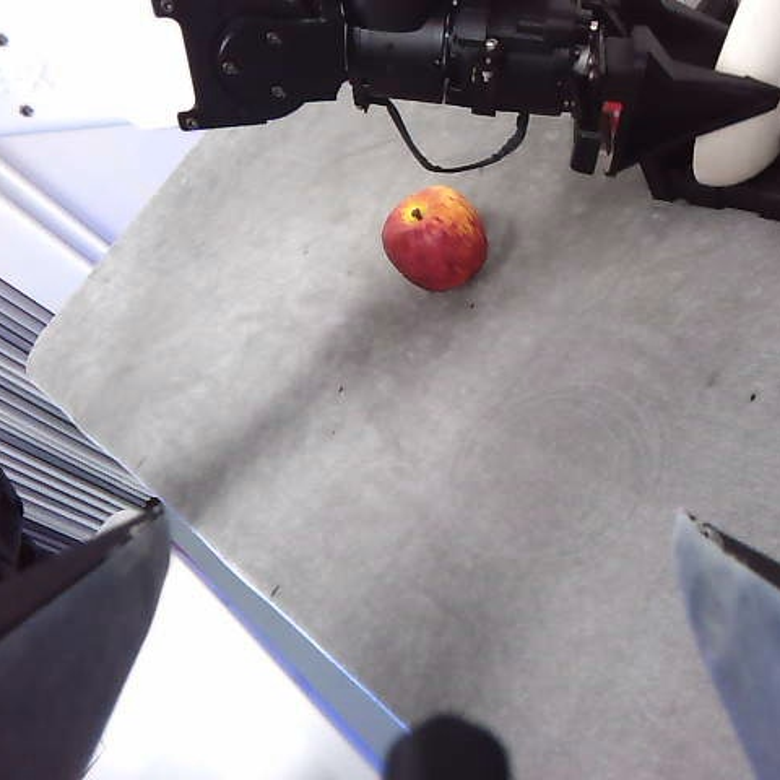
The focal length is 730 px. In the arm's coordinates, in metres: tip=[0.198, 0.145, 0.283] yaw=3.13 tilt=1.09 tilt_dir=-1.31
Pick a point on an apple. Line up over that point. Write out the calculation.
Apple: pixel (434, 239)
Spot straight below the gripper: below the image
Error right in the image ~ -0.104 m
Error up in the image ~ 0.336 m
Image right, in the arm's axes = (cos(yaw), sin(yaw)) = (cos(3.13), sin(3.13)) = (-1.000, 0.012)
Image up, in the arm's axes = (-sin(yaw), cos(yaw)) = (-0.012, -1.000)
Move = error right * image right + error up * image up = -0.104 * (-1.000, 0.012) + 0.336 * (-0.012, -1.000) = (0.100, -0.337) m
New position = tip + move = (0.198, 0.145) + (0.100, -0.337) = (0.298, -0.192) m
Distance to move = sqrt(0.100**2 + (-0.337)**2) = 0.352 m
Lined up already (within 0.02 m)? 0.352 >= 0.02, so no
